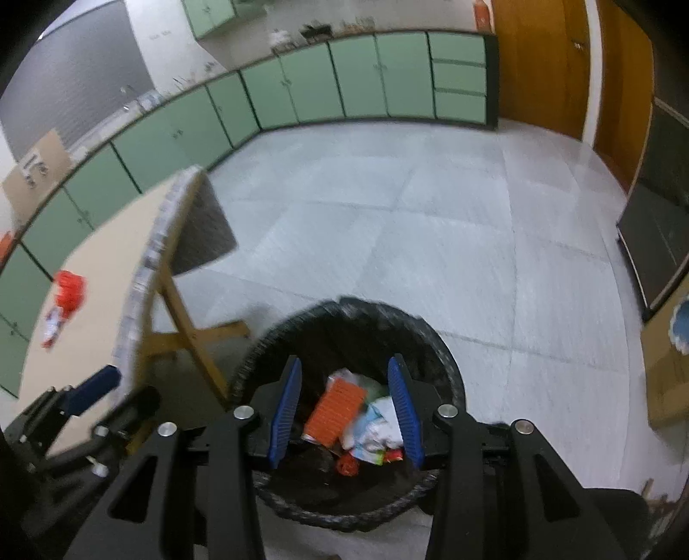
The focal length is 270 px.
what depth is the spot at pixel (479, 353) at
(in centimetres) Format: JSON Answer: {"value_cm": 62.5}
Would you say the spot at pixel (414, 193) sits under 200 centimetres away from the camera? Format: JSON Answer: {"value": true}
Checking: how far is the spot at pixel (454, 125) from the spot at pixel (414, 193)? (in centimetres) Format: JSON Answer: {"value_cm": 104.9}
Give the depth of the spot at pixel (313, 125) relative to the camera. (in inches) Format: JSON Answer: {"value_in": 79.8}
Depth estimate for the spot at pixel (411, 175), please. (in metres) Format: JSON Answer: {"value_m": 1.187}
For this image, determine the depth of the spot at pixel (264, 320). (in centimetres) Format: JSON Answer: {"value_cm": 83.1}
